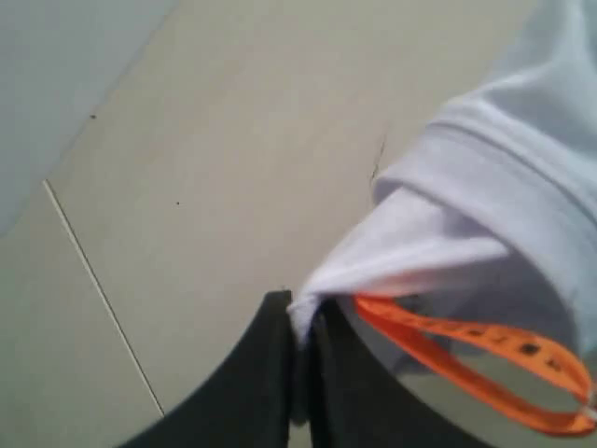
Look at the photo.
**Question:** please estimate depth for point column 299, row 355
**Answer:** Approximately 9.9 cm.

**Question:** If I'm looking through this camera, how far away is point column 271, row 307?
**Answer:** Approximately 10.4 cm.

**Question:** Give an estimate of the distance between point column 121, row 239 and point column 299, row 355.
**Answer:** Approximately 53.9 cm.

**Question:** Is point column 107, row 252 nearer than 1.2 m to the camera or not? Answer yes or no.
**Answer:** Yes.

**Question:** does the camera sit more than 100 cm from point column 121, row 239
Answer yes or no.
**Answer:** No.

